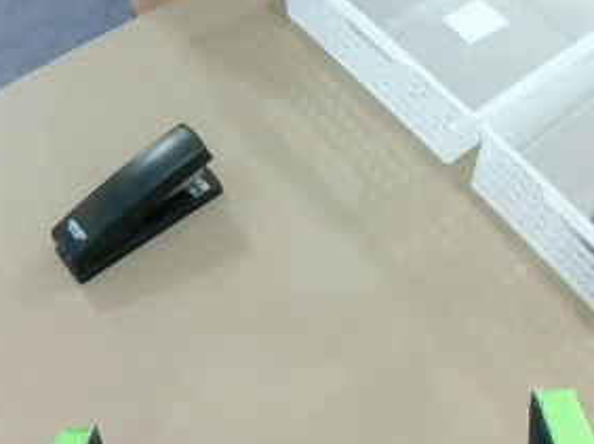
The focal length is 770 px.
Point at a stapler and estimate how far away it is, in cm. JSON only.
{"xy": [135, 203], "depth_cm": 47.4}
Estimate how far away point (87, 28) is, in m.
1.837
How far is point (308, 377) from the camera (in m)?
0.469
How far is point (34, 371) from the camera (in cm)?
46.1
